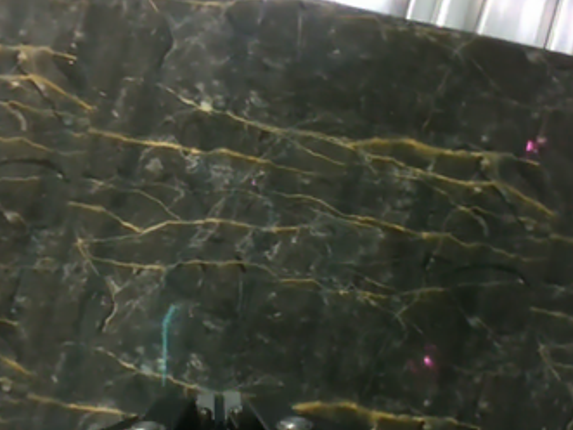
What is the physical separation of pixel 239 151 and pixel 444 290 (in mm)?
135

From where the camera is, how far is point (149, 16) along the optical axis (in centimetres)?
42.0

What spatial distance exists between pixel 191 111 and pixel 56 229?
98 mm

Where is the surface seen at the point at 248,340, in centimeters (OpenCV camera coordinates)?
(-2.1, 6.9, 42.9)

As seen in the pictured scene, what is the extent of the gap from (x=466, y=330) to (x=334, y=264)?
0.08 meters

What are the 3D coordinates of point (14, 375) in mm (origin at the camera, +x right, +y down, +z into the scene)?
(-147, 87, 419)

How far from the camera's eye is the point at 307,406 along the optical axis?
432 mm

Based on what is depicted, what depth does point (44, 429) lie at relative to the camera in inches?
16.56

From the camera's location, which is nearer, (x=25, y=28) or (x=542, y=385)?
(x=25, y=28)

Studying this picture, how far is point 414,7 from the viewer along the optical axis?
0.43 meters

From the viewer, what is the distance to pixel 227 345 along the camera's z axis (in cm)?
42.8

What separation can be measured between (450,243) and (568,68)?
0.377 feet

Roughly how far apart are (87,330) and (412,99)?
0.22 meters

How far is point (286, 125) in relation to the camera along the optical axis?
0.43 metres

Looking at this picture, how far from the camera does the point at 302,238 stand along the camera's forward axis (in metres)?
0.43

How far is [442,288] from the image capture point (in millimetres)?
437

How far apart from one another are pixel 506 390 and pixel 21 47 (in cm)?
32.4

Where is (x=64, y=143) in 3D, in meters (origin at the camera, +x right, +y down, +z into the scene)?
(-0.121, -0.039, 0.418)

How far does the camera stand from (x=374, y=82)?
1.410ft
